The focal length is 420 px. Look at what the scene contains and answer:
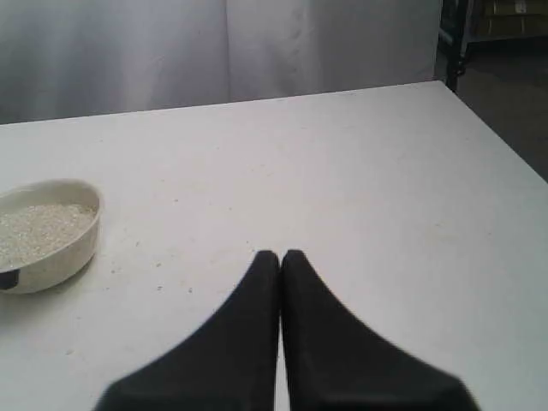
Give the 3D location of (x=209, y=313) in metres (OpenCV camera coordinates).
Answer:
(-0.051, 0.099, 0.334)

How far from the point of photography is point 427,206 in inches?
16.77

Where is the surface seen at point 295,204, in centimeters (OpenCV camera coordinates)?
(2.3, 1.7, 44.6)

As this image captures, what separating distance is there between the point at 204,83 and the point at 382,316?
26.39 inches

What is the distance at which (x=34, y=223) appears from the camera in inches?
14.90

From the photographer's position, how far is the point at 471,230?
0.393 meters

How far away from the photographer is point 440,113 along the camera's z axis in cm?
58.8

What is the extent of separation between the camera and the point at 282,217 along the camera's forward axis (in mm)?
431

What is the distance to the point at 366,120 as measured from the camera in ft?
1.934

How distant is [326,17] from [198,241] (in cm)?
54.2

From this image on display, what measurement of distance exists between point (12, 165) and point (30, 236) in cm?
23.9

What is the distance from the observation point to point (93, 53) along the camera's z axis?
861 mm

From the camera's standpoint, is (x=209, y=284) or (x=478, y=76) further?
(x=478, y=76)

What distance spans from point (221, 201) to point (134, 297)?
0.142 meters

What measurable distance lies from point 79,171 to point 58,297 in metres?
0.211

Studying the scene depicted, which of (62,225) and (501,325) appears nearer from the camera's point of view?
(501,325)

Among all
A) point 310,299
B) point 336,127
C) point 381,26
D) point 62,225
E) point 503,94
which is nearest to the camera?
point 310,299

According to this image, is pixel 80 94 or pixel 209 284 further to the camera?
pixel 80 94

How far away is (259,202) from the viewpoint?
454 mm

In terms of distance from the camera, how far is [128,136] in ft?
1.964

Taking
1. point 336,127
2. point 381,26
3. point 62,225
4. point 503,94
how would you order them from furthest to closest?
point 503,94, point 381,26, point 336,127, point 62,225

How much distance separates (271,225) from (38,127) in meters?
0.438

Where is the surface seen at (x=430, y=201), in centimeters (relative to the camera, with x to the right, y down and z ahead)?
(16.0, 1.4, 43.3)
